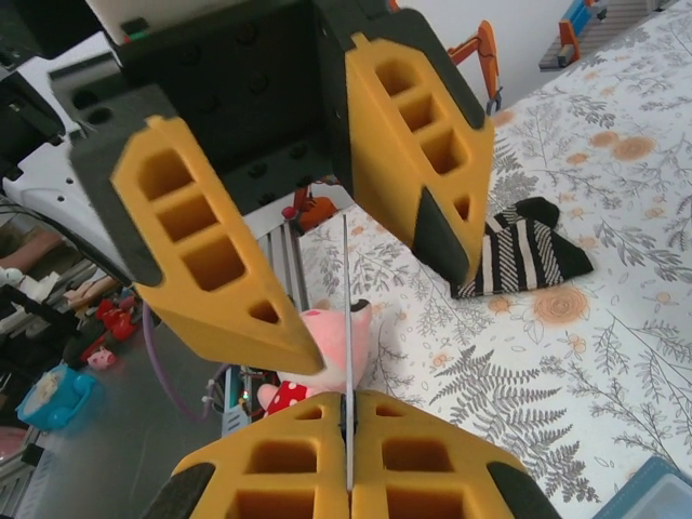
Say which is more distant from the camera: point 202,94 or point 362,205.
point 362,205
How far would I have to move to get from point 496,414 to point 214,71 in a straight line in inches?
13.4
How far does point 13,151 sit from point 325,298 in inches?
14.5
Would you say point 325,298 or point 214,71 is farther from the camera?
point 325,298
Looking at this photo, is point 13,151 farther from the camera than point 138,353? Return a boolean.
false
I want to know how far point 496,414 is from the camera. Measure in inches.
13.9
